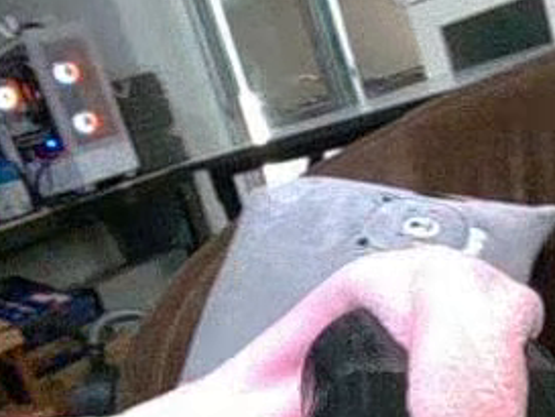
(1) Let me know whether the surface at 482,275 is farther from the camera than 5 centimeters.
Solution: yep
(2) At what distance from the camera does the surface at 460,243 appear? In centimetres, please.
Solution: 59 centimeters
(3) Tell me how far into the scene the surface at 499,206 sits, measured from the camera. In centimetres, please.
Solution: 62 centimeters
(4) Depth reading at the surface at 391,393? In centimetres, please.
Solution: 7 centimeters
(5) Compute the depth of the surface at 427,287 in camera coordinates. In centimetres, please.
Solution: 8 centimeters
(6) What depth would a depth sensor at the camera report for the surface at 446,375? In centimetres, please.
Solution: 7 centimeters
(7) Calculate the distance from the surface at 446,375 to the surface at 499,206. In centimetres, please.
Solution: 57 centimeters
